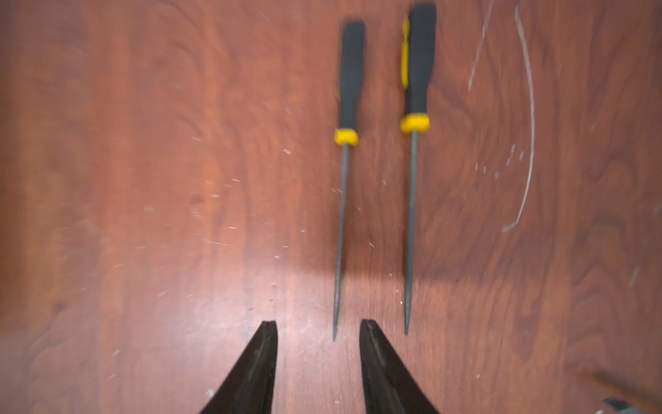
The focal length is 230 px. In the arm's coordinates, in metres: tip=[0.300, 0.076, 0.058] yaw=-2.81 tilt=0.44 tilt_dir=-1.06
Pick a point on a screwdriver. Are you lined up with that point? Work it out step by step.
Screwdriver: at (419, 25)
Going straight down, the gripper lands at: (328, 287)
Offset right in the picture: about 0.046 m
Offset up in the picture: about 0.133 m
Picture right, in the arm's axes = (cos(yaw), sin(yaw)) = (cos(-2.81), sin(-2.81)) = (-0.946, -0.326)
Picture up, in the arm's axes = (-sin(yaw), cos(yaw)) = (0.326, -0.946)
Move = offset right * picture right + offset up * picture up = 0.046 * (-0.946, -0.326) + 0.133 * (0.326, -0.946) = (0.000, -0.141) m
New position = tip + move = (0.300, 0.076) + (0.000, -0.141) = (0.300, -0.065) m
Length of the move = sqrt(0.000^2 + (-0.141)^2) = 0.141 m
Lined up (within 0.02 m)? 0.141 >= 0.02, so no
